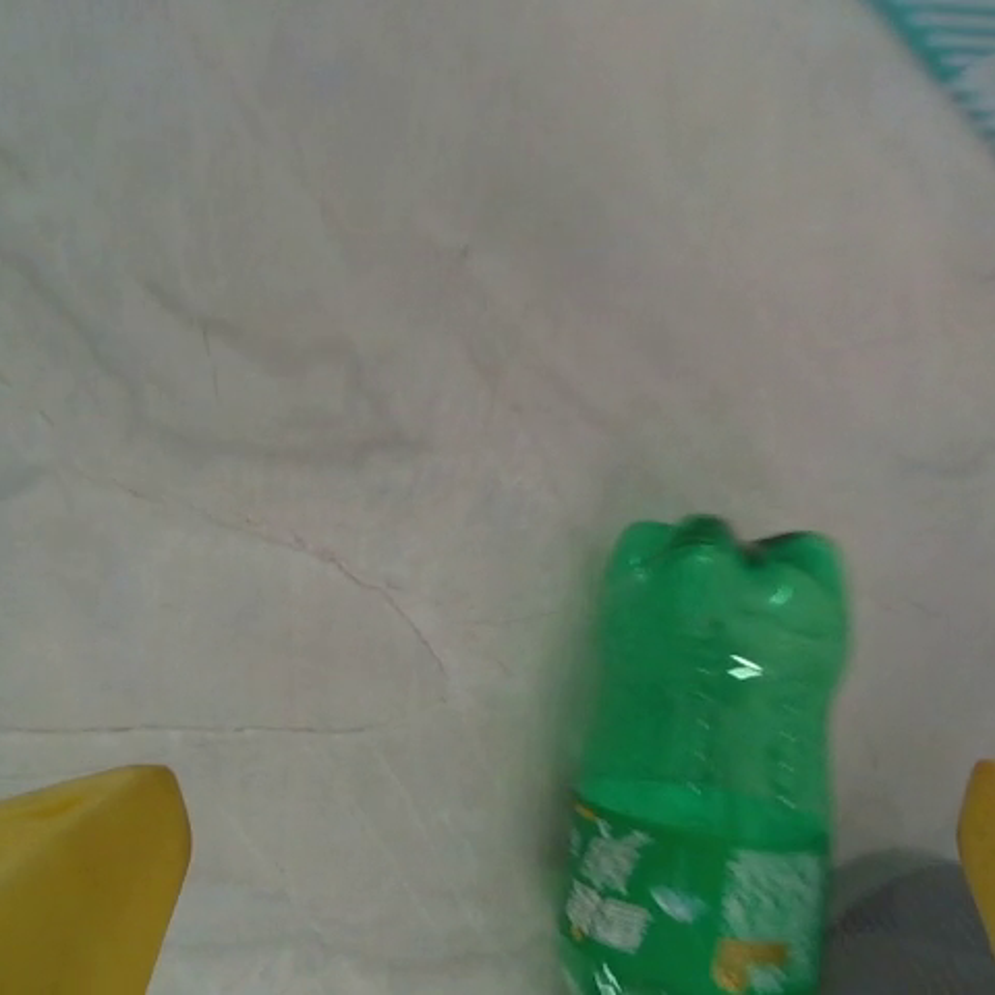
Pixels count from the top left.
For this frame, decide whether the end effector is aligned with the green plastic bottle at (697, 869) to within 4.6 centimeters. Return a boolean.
False
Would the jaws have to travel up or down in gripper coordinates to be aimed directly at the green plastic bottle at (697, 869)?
Down.
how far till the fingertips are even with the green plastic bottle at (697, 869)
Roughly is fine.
About 0.05 meters.
